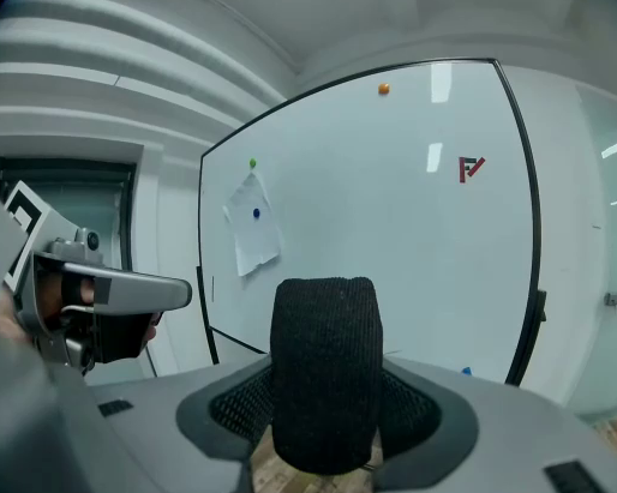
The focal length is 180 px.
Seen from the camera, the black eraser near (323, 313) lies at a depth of 9.0 cm.
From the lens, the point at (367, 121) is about 40.3 cm away.
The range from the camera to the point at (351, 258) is 42.9 cm.
